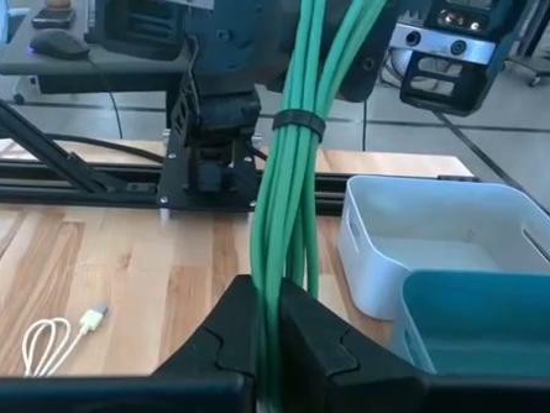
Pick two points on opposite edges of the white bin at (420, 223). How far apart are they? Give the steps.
Real span: about 20.9 cm
Edge pixels: (340, 256), (541, 209)
Span in the image = sqrt((541 - 340)^2 + (256 - 209)^2) = 206 px
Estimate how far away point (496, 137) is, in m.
2.824
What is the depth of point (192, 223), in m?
0.480
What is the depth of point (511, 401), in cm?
3.6
